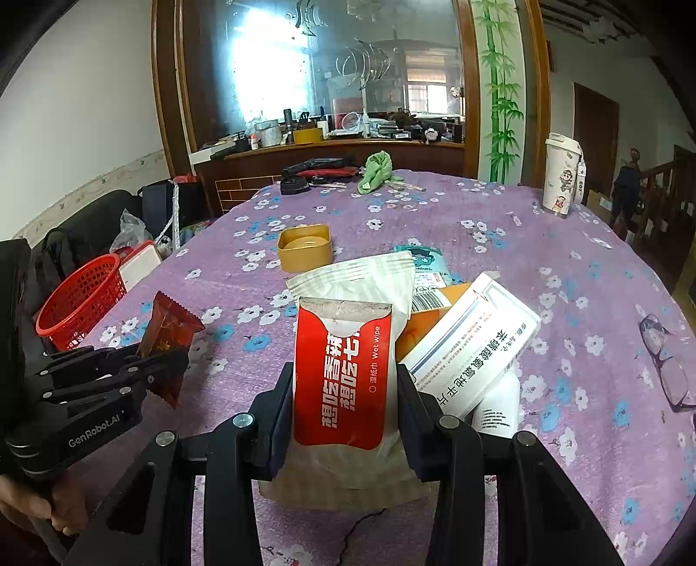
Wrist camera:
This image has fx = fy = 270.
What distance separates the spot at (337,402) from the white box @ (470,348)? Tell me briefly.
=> About 3.5 inches, straight-line.
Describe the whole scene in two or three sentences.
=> A table covered with a flowered cloth fills most of the view, with a gripper holding a packet in front and boxes, a cup and a pair of glasses resting on the table. A second gripper on the left holds a small shiny wrapper near a red plastic basket. Behind the table are a large mirror above a cluttered ledge, a panel with a bamboo picture, and a staircase on the right.
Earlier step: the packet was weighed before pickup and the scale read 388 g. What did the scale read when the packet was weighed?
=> The scale read 388 g.
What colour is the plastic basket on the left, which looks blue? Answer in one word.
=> Red
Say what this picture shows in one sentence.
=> A robotic gripper holds a red and cream wet wipe packet above a table with a purple flowered cloth, with boxes, packets and other small items around it.
